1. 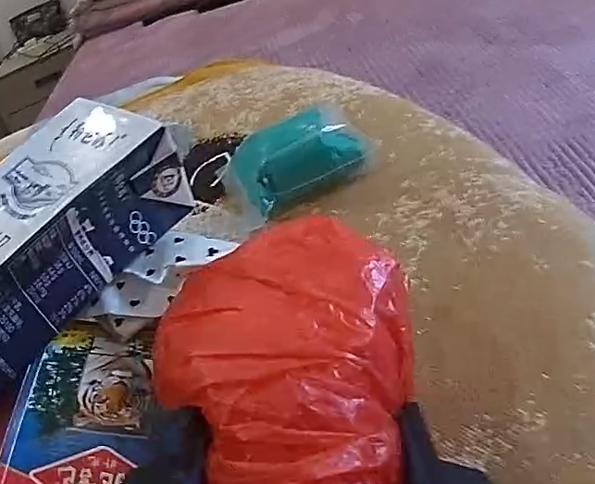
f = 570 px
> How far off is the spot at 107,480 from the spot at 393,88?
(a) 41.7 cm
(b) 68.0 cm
b
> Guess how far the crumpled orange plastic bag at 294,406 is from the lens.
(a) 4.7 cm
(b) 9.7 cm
b
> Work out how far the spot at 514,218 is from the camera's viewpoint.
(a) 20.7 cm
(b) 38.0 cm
a
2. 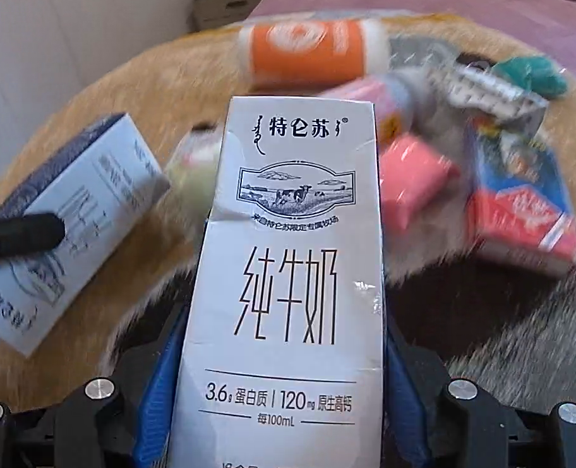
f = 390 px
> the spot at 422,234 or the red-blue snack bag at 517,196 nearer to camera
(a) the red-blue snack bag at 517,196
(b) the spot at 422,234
a
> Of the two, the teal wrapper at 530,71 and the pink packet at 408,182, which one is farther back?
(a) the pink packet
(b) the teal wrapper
b
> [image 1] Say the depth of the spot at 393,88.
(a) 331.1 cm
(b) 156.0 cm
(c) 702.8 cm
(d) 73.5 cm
d
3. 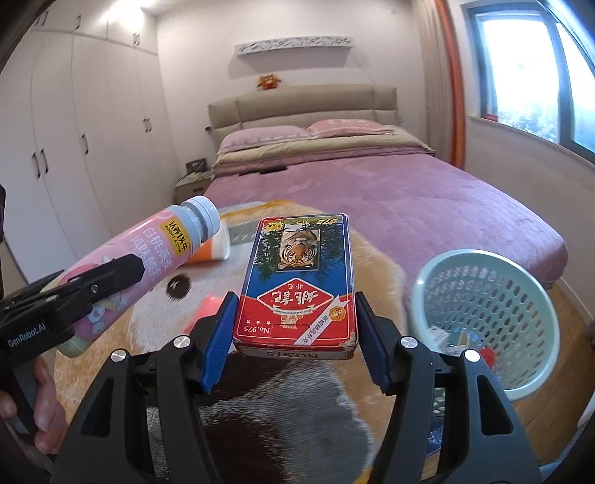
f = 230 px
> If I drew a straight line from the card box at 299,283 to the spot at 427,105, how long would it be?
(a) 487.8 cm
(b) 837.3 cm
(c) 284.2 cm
c
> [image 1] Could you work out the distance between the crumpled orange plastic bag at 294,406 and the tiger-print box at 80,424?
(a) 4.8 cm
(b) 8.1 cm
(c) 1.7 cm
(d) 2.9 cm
b
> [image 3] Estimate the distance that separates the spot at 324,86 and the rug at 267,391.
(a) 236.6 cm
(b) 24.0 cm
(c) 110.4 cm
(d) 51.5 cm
a
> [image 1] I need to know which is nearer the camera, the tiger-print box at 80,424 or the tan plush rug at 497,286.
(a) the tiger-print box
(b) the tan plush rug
a
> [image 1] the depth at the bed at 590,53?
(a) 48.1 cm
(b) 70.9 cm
b
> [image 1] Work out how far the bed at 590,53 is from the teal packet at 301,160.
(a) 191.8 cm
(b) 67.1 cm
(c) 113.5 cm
b
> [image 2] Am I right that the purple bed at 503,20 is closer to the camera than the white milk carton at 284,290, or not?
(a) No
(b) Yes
a
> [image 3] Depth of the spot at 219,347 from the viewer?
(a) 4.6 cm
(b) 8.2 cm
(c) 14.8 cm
b
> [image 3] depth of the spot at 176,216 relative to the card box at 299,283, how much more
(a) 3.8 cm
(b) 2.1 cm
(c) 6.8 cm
a
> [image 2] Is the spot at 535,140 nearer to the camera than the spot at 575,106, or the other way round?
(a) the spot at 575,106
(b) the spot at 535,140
b
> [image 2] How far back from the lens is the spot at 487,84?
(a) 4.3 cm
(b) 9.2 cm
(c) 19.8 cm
c
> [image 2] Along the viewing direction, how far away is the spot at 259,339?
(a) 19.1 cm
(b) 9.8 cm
b
